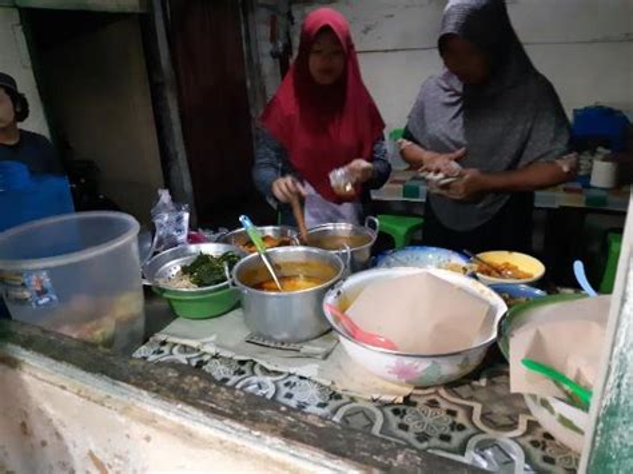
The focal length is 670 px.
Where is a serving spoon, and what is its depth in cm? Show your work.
Pixel: (259, 247)
Edge pixels: (243, 215), (282, 291)
Size in the image = √((282 - 243)² + (291 - 215)²) = 85 px
Actual size ≈ 22.4 cm
Depth = focal length · actual size / size in the image = 670 · 22.4 / 85 = 176.6 cm
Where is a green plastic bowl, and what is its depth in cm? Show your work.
Pixel: (200, 303)
Edge pixels: (152, 289), (237, 303)
Size in the image = √((237 - 152)² + (303 - 289)²) = 86 px
Actual size ≈ 21.2 cm
Depth = focal length · actual size / size in the image = 670 · 21.2 / 86 = 165.2 cm
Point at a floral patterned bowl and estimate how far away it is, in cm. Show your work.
Pixel: (406, 361)
Edge pixels: (326, 317), (486, 349)
Size in the image = √((486 - 326)² + (349 - 317)²) = 163 px
Actual size ≈ 33.0 cm
Depth = focal length · actual size / size in the image = 670 · 33.0 / 163 = 135.6 cm
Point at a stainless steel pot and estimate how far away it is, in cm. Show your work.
Pixel: (287, 305)
Edge pixels: (245, 321), (339, 258)
Size in the image = √((339 - 245)² + (321 - 258)²) = 113 px
Actual size ≈ 26.0 cm
Depth = focal length · actual size / size in the image = 670 · 26.0 / 113 = 154.2 cm
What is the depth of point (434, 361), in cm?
132.9
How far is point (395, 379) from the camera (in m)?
1.382
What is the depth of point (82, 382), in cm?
122.5
